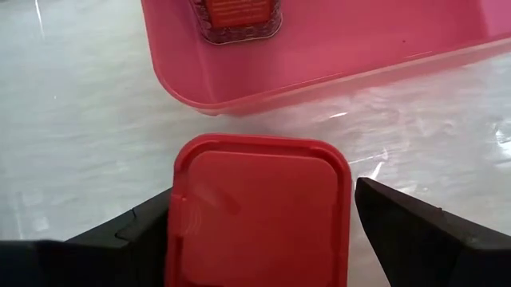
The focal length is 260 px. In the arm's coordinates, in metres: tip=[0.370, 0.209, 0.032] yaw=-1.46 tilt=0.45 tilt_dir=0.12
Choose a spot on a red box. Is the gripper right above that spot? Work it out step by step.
Red box: pixel (259, 211)
Where the gripper would land: (281, 190)
Offset right in the picture ≈ -0.009 m
Offset up in the picture ≈ -0.003 m
Picture right, in the arm's axes = (cos(yaw), sin(yaw)) = (cos(-1.46), sin(-1.46)) = (0.111, -0.994)
Picture up, in the arm's axes = (-sin(yaw), cos(yaw)) = (0.994, 0.111)
Move = offset right · picture right + offset up · picture up = -0.009 · (0.111, -0.994) + (-0.003) · (0.994, 0.111) = (-0.004, 0.009) m
Target = tip + move = (0.370, 0.209) + (-0.004, 0.009) = (0.366, 0.218) m
Distance to move = √((-0.004)² + 0.009²) = 0.010 m
Lined up (within 0.02 m)? 0.010 < 0.02, so yes
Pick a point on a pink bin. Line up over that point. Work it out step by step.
Pink bin: pixel (335, 55)
Where the gripper would land: (281, 190)
Offset right in the picture ≈ 0.037 m
Offset up in the picture ≈ 0.076 m
Picture right, in the arm's axes = (cos(yaw), sin(yaw)) = (cos(-1.46), sin(-1.46)) = (0.111, -0.994)
Picture up, in the arm's axes = (-sin(yaw), cos(yaw)) = (0.994, 0.111)
Move = offset right · picture right + offset up · picture up = 0.037 · (0.111, -0.994) + 0.076 · (0.994, 0.111) = (0.080, -0.028) m
Target = tip + move = (0.370, 0.209) + (0.080, -0.028) = (0.450, 0.181) m
Distance to move = √(0.080² + (-0.028)²) = 0.085 m
Lined up before moving (within 0.02 m)? 0.085 ≥ 0.02, so no
